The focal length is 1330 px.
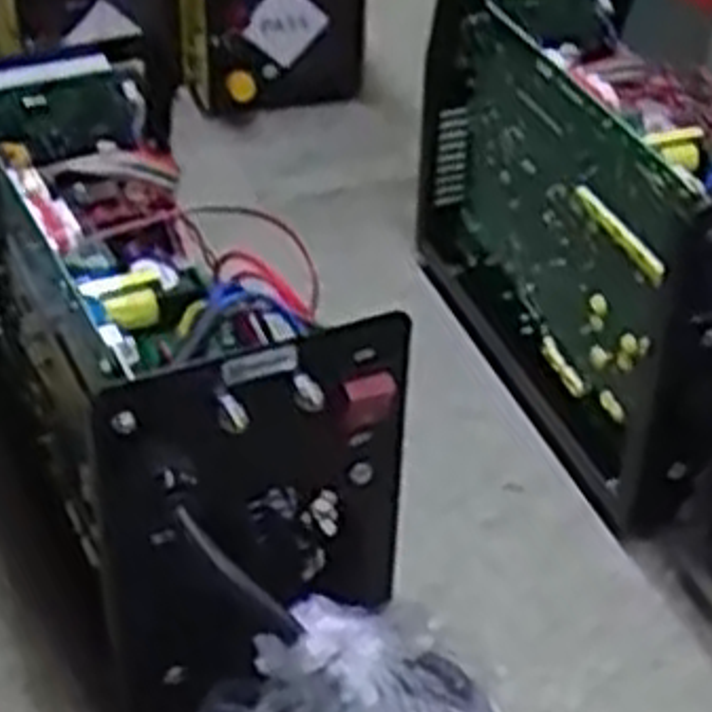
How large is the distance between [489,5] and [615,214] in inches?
6.62

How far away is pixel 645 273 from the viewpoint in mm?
648

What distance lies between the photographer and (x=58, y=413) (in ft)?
2.15

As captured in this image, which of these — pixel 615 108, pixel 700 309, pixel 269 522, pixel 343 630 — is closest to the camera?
pixel 343 630

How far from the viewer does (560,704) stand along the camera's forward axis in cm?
61.3

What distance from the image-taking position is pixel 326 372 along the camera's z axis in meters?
0.50

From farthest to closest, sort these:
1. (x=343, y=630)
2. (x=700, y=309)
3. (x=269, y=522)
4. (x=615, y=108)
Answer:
1. (x=615, y=108)
2. (x=700, y=309)
3. (x=269, y=522)
4. (x=343, y=630)

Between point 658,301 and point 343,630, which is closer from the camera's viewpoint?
point 343,630

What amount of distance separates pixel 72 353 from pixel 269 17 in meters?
0.53

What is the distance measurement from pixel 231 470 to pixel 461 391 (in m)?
0.34

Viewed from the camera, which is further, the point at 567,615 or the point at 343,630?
the point at 567,615

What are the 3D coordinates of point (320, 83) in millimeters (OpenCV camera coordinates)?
(-29, -221, 1085)

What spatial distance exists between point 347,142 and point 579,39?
0.901 feet

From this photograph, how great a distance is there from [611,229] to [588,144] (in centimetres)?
4.8

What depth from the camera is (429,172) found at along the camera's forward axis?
89.4cm

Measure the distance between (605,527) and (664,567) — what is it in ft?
0.14

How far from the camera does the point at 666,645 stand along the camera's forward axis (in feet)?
2.11

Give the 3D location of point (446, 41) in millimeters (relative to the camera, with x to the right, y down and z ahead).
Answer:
(55, -191, 812)

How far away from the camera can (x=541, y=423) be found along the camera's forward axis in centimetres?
76.7

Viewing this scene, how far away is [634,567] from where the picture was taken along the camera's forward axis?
0.68 meters

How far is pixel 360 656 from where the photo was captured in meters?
0.48

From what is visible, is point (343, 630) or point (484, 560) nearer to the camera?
point (343, 630)

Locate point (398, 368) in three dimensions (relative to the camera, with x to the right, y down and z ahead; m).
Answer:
(0.016, 0.005, 0.512)
